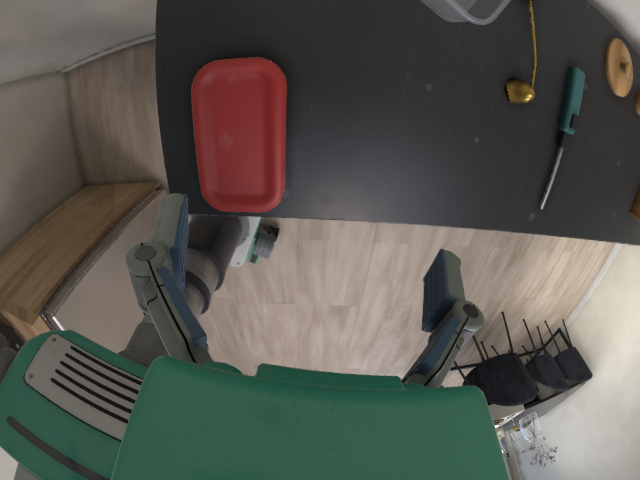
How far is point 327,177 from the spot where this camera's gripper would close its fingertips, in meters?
0.188

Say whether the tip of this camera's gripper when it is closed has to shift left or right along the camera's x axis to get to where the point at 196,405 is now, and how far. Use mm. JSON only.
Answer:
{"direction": "left", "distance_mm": 17}

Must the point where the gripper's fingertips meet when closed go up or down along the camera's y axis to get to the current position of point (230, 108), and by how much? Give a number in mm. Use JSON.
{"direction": "up", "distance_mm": 132}

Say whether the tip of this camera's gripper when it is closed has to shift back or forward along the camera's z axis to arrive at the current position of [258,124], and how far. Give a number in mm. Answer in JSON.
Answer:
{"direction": "forward", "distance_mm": 116}

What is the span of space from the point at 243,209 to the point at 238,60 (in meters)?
0.163

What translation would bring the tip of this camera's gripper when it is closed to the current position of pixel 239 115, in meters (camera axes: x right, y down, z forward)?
(-0.079, -0.125, 0.110)

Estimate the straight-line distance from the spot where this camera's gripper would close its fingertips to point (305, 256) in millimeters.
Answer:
1247

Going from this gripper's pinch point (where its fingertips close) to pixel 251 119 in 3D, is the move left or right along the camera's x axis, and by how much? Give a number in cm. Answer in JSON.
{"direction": "left", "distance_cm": 6.7}

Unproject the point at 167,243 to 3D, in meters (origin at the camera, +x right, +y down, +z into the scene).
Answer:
(-0.053, 0.001, 0.081)

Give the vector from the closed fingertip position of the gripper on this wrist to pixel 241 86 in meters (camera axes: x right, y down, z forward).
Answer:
(-0.075, -0.150, 0.093)

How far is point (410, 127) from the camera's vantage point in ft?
0.870

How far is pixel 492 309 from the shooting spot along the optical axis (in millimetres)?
1680

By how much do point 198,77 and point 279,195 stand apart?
0.155m

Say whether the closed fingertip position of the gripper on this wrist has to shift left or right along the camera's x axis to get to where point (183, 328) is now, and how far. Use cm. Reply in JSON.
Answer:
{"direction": "left", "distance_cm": 3.3}

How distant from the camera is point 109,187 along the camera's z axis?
1.067m

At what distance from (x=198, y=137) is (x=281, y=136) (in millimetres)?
90

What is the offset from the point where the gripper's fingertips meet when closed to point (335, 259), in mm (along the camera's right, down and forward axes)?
(83, 102, 1254)

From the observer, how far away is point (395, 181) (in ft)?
0.992

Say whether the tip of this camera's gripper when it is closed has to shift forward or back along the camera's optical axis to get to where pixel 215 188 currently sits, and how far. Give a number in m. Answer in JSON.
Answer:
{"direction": "forward", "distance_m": 0.154}

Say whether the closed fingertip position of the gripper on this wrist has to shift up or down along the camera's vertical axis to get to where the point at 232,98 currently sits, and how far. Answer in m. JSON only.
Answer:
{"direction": "up", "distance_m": 0.141}
